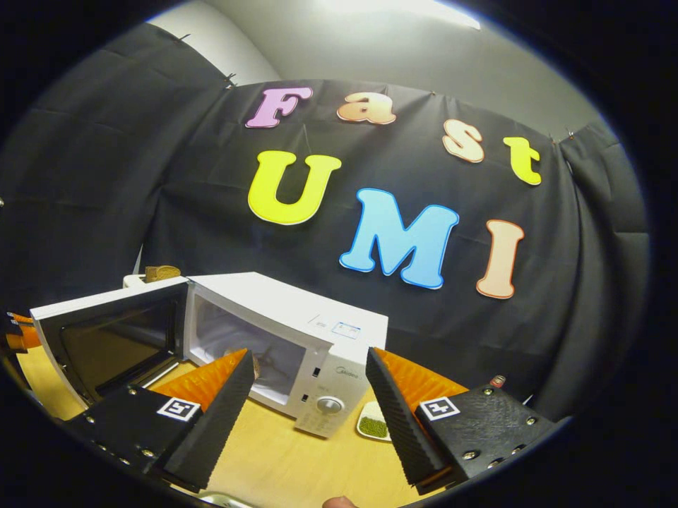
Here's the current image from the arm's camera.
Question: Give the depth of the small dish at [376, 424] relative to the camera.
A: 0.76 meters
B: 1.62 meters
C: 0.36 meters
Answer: C

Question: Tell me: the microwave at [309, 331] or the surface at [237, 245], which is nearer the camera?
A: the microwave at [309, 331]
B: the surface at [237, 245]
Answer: A

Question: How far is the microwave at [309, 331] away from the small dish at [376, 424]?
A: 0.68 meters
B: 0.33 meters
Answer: B

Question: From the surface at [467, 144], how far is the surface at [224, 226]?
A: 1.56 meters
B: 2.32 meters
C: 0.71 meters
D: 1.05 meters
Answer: D

